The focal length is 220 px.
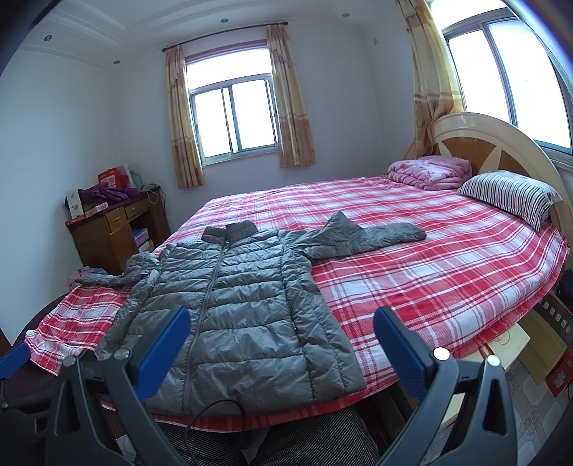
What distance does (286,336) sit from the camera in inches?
11.19

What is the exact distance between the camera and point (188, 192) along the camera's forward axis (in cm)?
241.9

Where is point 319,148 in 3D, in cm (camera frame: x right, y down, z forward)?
(45.3, -108.8, 230.7)

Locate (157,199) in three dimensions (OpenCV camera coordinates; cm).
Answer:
(-143.4, -52.3, 224.9)

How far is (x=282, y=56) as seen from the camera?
1.782 metres

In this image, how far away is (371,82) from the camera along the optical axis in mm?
1963

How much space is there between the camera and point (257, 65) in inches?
76.16

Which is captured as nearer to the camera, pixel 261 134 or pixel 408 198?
pixel 408 198

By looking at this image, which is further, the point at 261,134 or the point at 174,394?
the point at 261,134

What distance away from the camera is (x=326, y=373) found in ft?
0.688

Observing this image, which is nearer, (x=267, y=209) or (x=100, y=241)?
(x=267, y=209)

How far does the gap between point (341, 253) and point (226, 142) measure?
2325mm

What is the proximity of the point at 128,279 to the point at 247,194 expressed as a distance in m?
1.192

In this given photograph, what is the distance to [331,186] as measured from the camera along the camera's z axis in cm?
148.4

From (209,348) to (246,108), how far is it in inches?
101.47

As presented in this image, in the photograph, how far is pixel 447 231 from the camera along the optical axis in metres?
0.539

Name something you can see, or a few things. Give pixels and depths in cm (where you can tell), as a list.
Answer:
- folded pink quilt [429, 172]: 105.4 cm
- striped pillow [508, 195]

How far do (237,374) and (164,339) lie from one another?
0.623 ft
